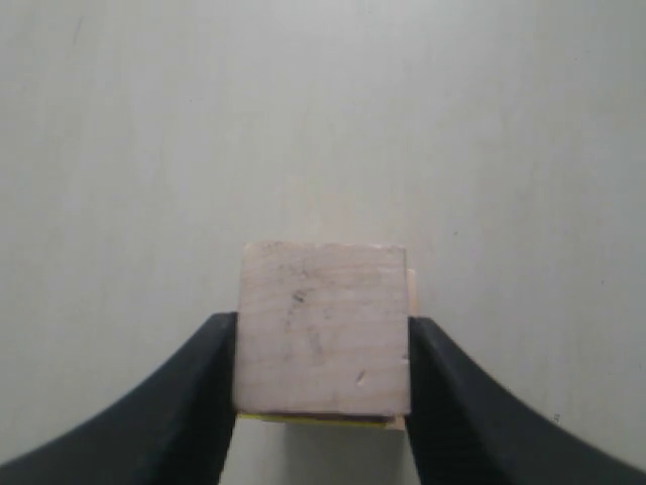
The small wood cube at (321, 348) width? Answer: about 3.8 cm
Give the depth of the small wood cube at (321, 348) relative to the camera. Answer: about 11.6 cm
